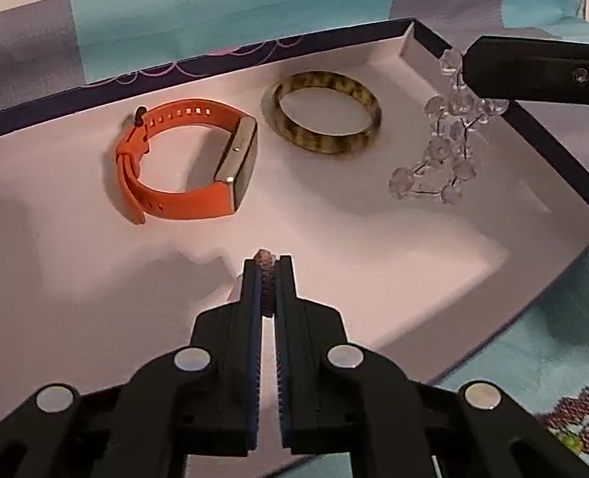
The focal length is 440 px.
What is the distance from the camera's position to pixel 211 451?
0.074 meters

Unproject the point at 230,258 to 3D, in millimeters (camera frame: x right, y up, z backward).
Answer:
(-26, -8, -183)

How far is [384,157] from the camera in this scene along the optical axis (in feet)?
0.748

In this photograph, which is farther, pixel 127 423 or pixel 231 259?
pixel 231 259

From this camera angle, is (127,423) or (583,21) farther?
(583,21)

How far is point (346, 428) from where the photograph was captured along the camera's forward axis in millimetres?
74

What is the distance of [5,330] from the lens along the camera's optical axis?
14.8cm

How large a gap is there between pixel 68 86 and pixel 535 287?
297mm

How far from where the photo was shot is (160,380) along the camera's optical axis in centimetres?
7.7

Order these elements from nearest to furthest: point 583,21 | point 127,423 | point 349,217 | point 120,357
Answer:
1. point 127,423
2. point 120,357
3. point 349,217
4. point 583,21

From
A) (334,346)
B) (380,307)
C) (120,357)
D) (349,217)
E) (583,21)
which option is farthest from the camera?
(583,21)

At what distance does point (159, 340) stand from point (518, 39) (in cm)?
16.3

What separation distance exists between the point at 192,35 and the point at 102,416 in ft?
0.849

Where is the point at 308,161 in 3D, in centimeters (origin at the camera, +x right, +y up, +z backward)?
(0.7, 3.9, -21.9)

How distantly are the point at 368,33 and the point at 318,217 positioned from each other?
0.451ft

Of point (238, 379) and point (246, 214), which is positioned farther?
point (246, 214)

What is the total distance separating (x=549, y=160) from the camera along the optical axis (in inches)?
8.73

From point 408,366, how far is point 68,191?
16.7 cm

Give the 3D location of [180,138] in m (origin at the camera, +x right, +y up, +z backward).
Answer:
(-0.058, 0.050, -0.215)

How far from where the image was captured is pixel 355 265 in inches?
7.49

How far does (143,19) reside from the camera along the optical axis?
24.1cm

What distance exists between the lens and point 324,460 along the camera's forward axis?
0.477ft

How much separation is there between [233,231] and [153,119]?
0.072 meters
